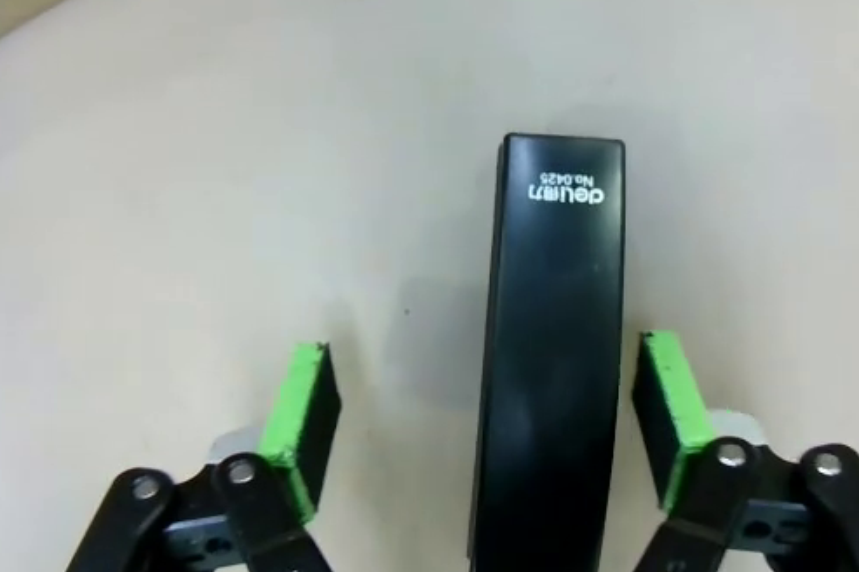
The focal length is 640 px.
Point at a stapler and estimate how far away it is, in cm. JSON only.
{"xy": [553, 330], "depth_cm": 12.8}
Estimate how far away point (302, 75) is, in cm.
18.1
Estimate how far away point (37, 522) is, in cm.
18.5
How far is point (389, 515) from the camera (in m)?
0.17
